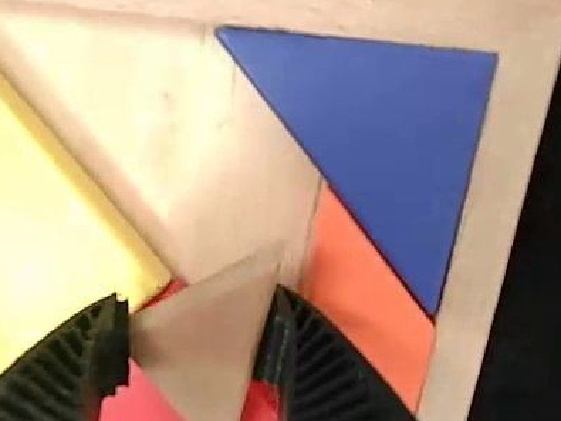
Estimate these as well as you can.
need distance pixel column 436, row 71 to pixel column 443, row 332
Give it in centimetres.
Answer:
~4.8 cm
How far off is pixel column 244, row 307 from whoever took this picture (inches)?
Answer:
~4.5 in
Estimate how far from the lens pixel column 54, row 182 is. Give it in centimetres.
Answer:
~12.3 cm
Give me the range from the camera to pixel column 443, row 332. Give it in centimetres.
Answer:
~12.6 cm
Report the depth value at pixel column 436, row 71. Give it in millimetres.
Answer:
~114 mm
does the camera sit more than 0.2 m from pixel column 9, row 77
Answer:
no
